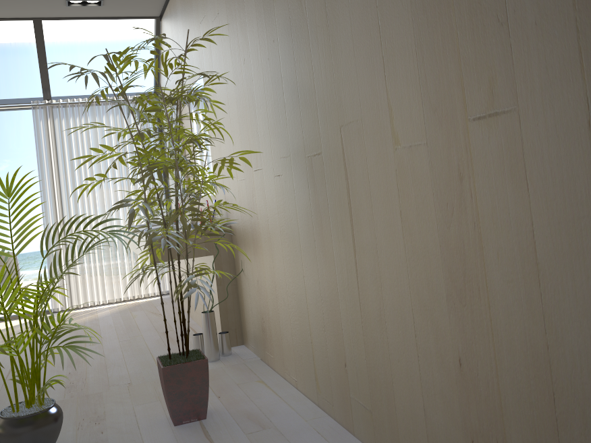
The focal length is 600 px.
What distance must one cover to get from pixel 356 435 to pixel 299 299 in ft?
2.16

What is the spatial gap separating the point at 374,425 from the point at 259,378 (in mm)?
1116

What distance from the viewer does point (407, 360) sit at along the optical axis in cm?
189

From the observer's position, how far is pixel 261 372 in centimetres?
329

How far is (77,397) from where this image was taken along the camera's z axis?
320 cm

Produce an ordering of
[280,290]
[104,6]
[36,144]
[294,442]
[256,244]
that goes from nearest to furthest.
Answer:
[294,442] → [280,290] → [256,244] → [104,6] → [36,144]

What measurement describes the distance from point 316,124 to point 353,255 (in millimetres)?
543

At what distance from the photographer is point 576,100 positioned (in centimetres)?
113

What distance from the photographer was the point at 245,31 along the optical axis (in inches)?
121

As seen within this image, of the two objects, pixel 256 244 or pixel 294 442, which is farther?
pixel 256 244

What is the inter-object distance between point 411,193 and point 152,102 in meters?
1.17

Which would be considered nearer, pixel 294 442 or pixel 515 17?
pixel 515 17

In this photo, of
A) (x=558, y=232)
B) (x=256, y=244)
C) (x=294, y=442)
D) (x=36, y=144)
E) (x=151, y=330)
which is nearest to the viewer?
(x=558, y=232)

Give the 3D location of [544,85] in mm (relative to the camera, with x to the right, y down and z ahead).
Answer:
(503, -274, 1201)

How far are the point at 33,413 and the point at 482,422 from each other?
1707mm

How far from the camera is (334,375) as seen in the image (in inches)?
98.0

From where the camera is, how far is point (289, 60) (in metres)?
2.52

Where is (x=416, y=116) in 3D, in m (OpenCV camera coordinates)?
(0.34, -0.29, 1.65)

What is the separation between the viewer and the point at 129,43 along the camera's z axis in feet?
51.6

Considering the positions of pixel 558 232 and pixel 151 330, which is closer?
pixel 558 232

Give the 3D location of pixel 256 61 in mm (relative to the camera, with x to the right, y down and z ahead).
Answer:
(-195, -807, 2947)

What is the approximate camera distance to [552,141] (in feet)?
3.95

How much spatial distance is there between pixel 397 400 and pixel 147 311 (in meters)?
3.91
